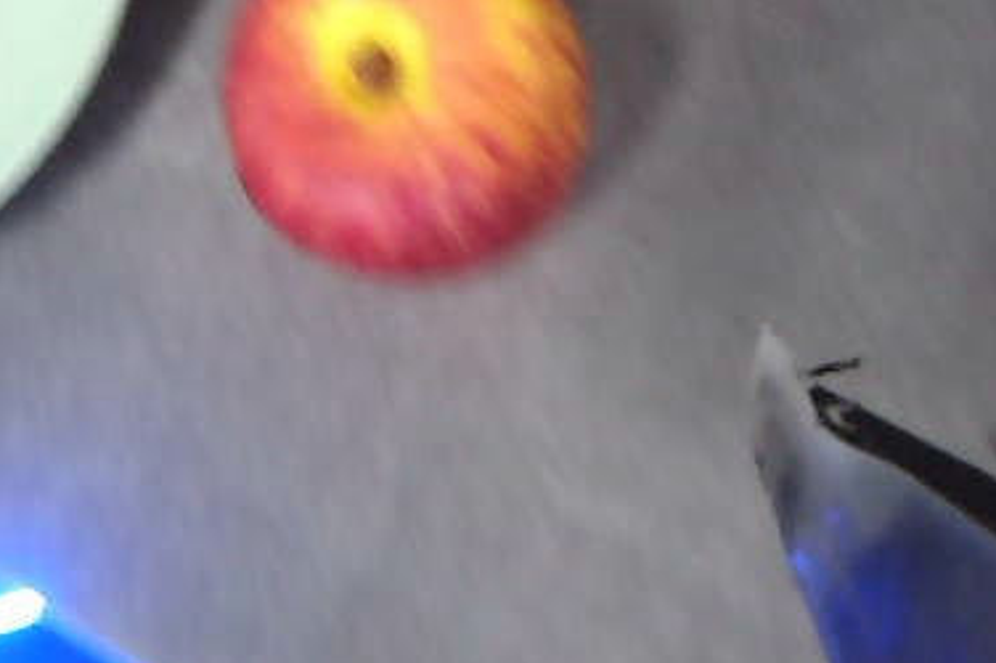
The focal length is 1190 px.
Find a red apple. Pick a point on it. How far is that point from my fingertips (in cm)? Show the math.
Where the fingertips would meet: at (351, 394), depth ≈ 13.4 cm
Red apple: at (411, 67), depth ≈ 21.8 cm
Ahead = object depth - fingertip depth = 21.8 - 13.4 = 8.4 cm
Right of the fingertips ≈ 1.1 cm
Down from the fingertips ≈ -4.3 cm
Distance = √(ahead² + right² + down²) = √(8.4² + 1.1² + (-4.3)²) = 9.5 cm
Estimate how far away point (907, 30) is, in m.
0.256
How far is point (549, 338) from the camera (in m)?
0.267
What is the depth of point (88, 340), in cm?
29.3
